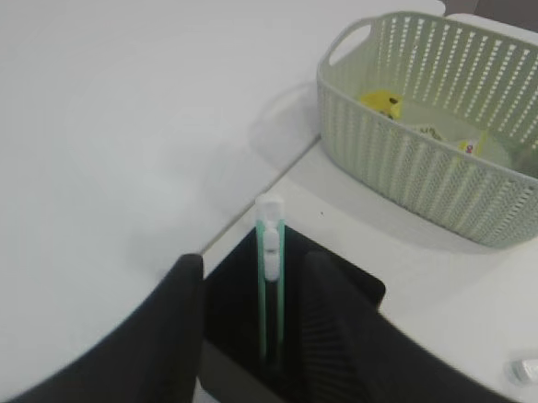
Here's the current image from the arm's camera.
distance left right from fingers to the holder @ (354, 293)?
21 millimetres to the right.
